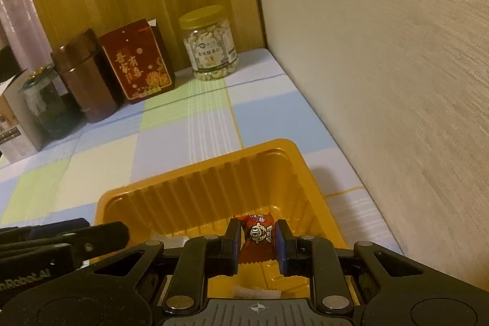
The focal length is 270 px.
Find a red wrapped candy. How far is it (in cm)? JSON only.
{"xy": [257, 230], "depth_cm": 12.9}
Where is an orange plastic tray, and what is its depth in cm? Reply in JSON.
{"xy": [201, 181], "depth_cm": 25.7}
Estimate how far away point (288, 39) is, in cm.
42.4
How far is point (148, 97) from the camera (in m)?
0.518
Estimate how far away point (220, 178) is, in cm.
26.0
